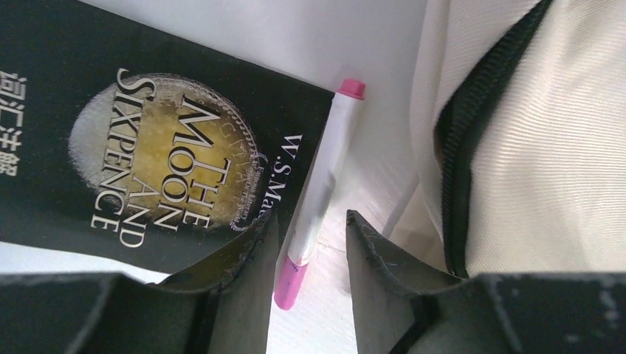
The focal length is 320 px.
**I'm curious how wide the pink-capped pen is. (in cm)**
1.3

